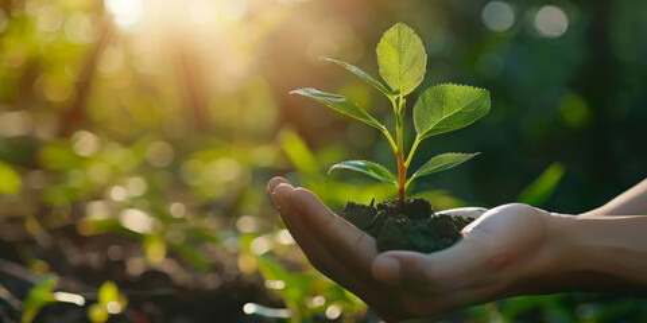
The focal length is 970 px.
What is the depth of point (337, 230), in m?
0.54
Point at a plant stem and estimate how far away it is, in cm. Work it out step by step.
Pixel: (401, 154)
Edge pixels: (399, 97), (401, 206)
Span in pixels = √((401 − 399)² + (206 − 97)²) = 109 px
True span ≈ 6.8 cm
Depth = focal length × true span / span in pixels = 970 × 6.8 / 109 = 60.5 cm
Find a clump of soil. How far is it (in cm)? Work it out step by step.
Pixel: (406, 225)
Edge pixels: (340, 214), (460, 233)
Span in pixels = √((460 − 340)² + (233 − 214)²) = 121 px
True span ≈ 7.1 cm
Depth = focal length × true span / span in pixels = 970 × 7.1 / 121 = 56.9 cm
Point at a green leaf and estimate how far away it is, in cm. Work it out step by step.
Pixel: (340, 105)
Edge pixels: (293, 90), (384, 127)
Span in pixels = √((384 − 293)² + (127 − 90)²) = 98 px
True span ≈ 5.9 cm
Depth = focal length × true span / span in pixels = 970 × 5.9 / 98 = 58.4 cm
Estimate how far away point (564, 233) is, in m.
0.61
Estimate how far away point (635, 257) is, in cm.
62.1
